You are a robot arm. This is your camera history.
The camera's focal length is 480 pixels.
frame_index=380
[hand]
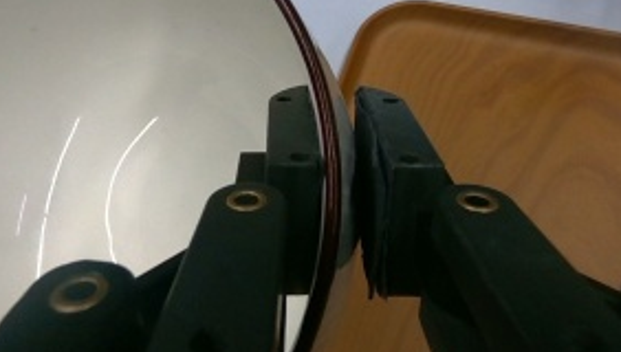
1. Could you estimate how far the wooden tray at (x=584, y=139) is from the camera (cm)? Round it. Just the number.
24
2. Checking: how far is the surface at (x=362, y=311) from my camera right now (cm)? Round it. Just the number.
23
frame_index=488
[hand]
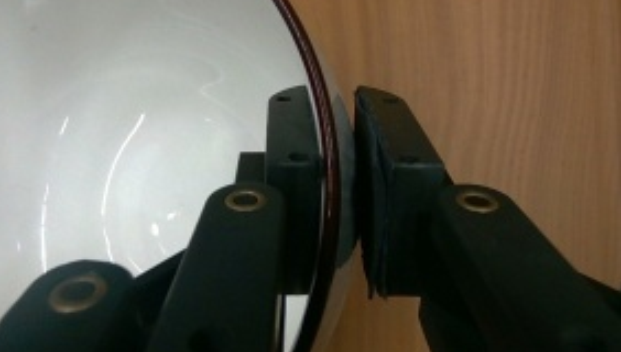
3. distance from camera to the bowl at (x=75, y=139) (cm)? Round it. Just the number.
15
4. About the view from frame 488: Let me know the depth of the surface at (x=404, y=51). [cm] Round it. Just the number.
16
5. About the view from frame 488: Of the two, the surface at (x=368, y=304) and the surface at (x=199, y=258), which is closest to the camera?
surface at (x=199, y=258)
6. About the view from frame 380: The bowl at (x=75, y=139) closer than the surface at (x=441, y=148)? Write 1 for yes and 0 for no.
1
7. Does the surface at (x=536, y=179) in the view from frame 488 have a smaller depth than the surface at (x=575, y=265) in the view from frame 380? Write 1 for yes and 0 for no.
1
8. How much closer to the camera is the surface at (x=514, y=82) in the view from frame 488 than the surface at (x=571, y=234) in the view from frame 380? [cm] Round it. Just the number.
7
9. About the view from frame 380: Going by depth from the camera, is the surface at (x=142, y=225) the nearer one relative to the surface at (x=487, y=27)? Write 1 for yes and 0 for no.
1
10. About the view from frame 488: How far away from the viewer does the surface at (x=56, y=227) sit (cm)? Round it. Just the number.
16
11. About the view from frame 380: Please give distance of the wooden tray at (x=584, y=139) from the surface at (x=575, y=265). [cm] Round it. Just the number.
6
